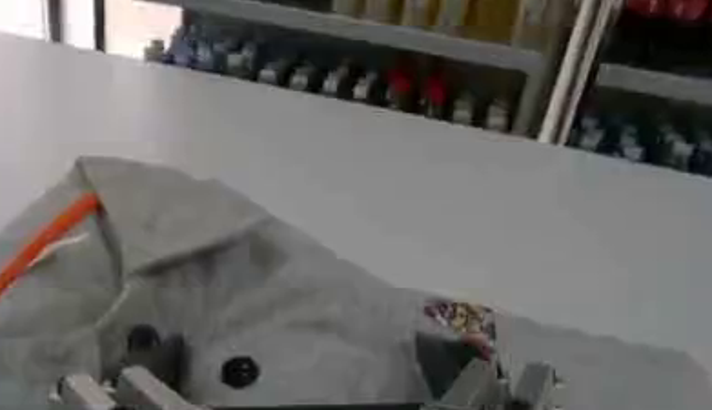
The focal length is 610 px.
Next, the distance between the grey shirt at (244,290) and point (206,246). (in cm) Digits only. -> 2.6
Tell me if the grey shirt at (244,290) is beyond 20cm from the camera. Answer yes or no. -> Yes
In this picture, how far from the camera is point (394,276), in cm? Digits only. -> 30.7
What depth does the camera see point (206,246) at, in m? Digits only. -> 0.262
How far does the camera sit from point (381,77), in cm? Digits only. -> 142.4
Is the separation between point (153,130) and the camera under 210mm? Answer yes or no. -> No
